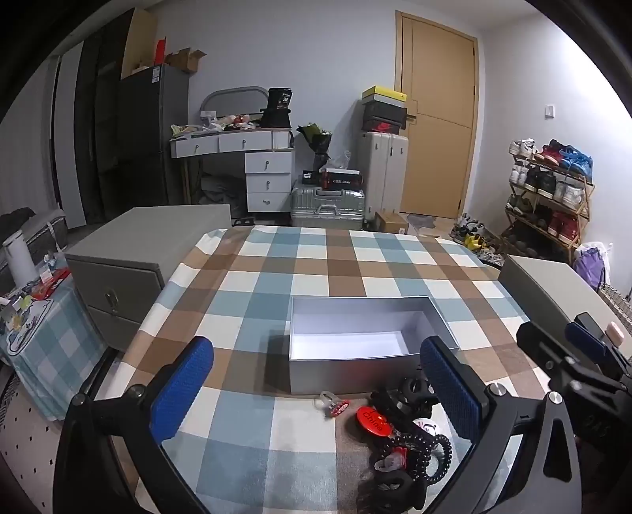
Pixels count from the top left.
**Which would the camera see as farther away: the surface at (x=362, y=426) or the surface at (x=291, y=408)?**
the surface at (x=291, y=408)

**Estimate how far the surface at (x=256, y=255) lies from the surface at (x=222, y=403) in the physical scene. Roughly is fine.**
34 cm

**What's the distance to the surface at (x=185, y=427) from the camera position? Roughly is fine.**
19 cm

